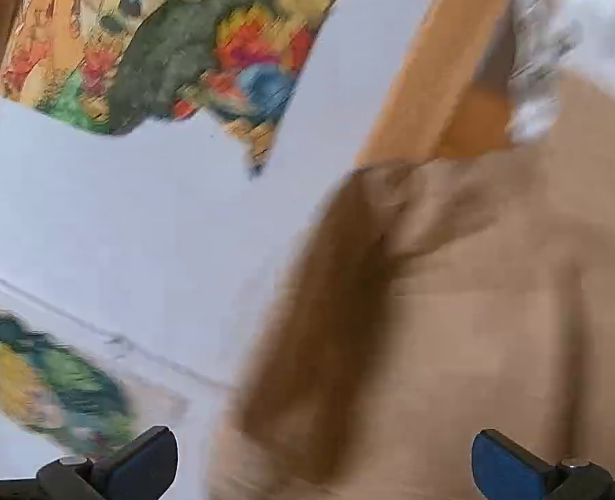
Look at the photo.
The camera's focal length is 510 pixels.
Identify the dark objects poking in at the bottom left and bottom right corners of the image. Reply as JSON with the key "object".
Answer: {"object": "gripper fingers"}
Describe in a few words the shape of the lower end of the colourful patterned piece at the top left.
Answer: tapering to a narrow point
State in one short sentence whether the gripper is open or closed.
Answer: The gripper is open, with its fingers wide apart.
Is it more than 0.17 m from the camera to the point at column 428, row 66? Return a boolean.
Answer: true
